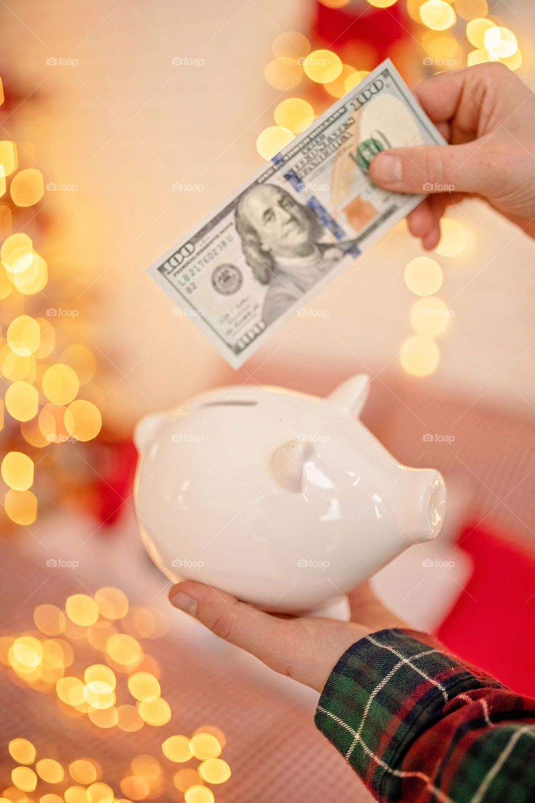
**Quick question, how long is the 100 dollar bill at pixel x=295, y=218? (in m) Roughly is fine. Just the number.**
0.17

